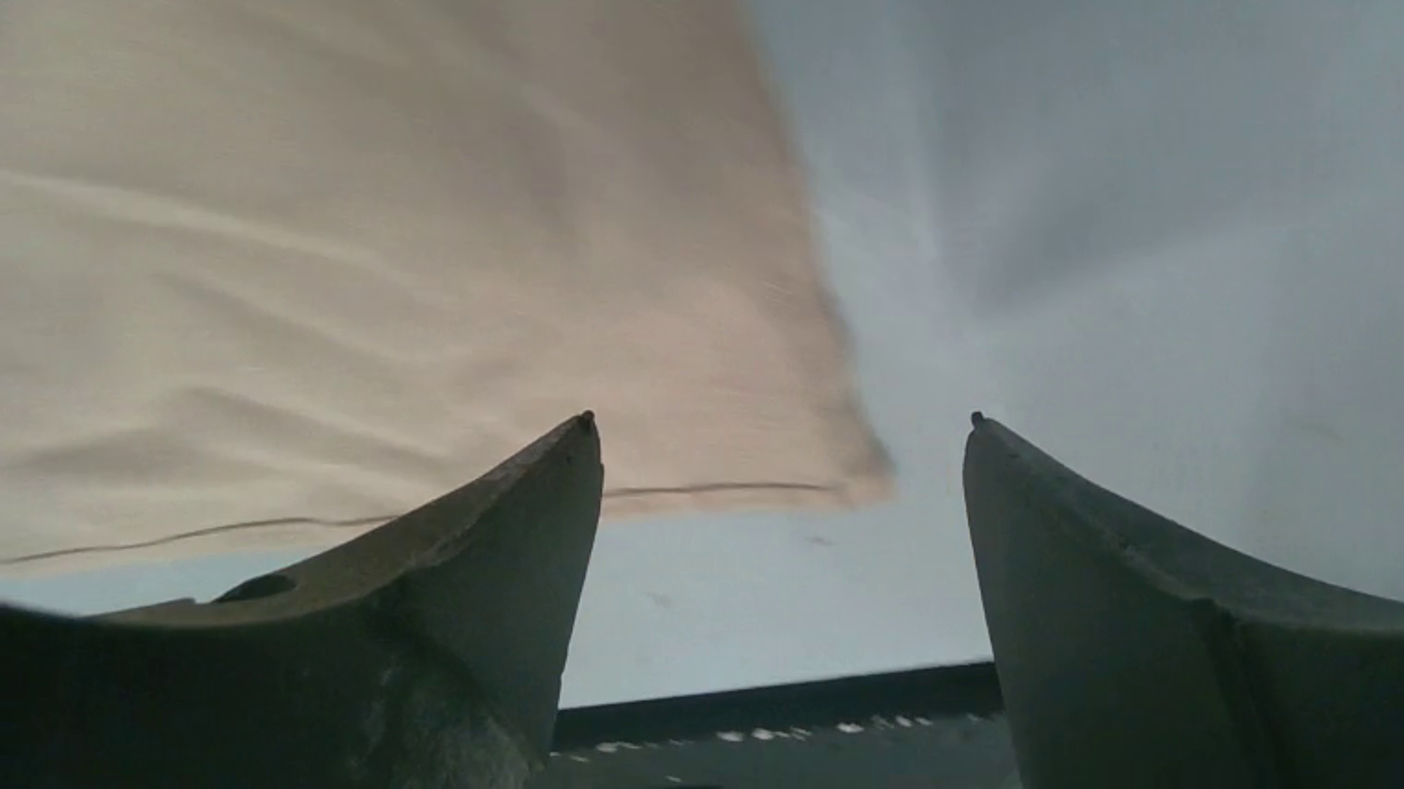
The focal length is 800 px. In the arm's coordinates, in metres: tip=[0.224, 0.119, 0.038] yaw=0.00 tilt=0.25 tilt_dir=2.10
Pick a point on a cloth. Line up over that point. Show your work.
Cloth: at (405, 207)
Where the gripper would land: (798, 348)
Offset right in the picture ~ -0.078 m
Offset up in the picture ~ 0.029 m
Picture right, in the arm's axes = (cos(yaw), sin(yaw)) = (cos(0.00), sin(0.00)) = (1.000, 0.000)
Picture up, in the arm's axes = (-sin(yaw), cos(yaw)) = (0.000, 1.000)
Move = offset right * picture right + offset up * picture up = -0.078 * (1.000, 0.000) + 0.029 * (0.000, 1.000) = (-0.078, 0.029) m
Goal = tip + move = (0.224, 0.119) + (-0.078, 0.029) = (0.146, 0.148) m
Distance to move = sqrt((-0.078)**2 + 0.029**2) = 0.083 m
Already lined up (within 0.02 m)? 0.083 >= 0.02, so no
